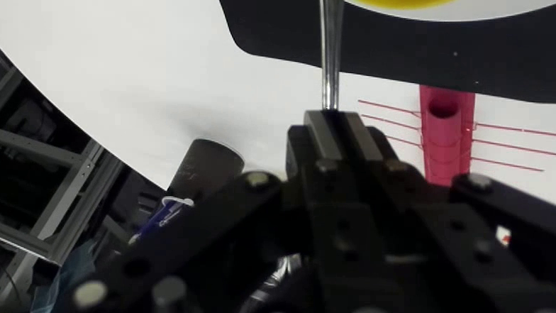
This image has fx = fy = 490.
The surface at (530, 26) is 0.0 centimeters above the work surface.
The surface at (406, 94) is 0.0 centimeters above the work surface.
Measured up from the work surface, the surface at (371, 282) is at 24.5 centimeters.
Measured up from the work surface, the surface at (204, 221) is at 24.2 centimeters.
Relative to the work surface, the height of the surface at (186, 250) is 24.9 centimeters.
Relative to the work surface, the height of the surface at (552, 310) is 24.0 centimeters.
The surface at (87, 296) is 26.4 centimeters above the work surface.
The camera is 26.7 centimeters above the work surface.
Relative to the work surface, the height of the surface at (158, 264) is 25.4 centimeters.
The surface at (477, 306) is 24.2 centimeters above the work surface.
